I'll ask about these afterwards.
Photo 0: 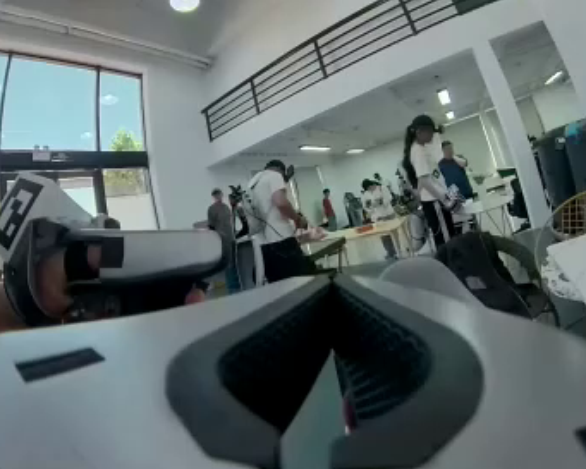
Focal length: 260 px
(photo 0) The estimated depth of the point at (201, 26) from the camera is 474 cm.
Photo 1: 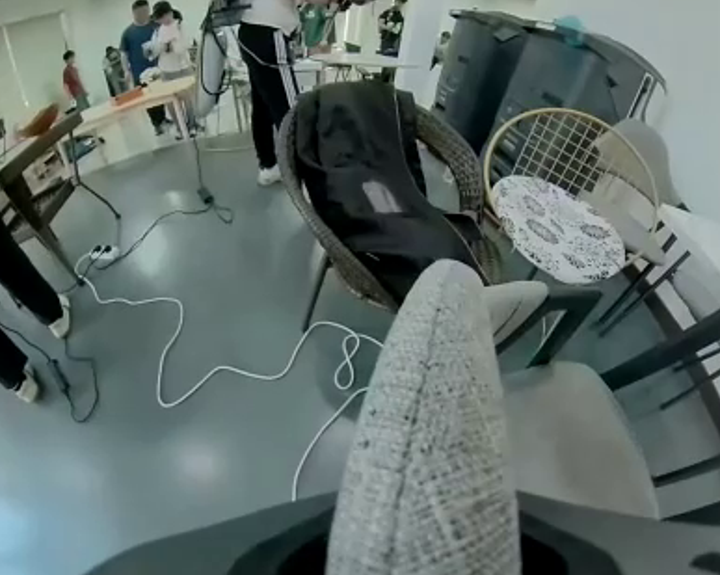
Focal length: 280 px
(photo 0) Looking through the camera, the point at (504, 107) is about 211 cm away.
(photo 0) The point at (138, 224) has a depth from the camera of 456 cm.
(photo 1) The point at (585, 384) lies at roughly 37 cm from the camera.
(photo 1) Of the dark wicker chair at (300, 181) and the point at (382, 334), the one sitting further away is the point at (382, 334).
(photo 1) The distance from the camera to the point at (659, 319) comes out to 103 cm.
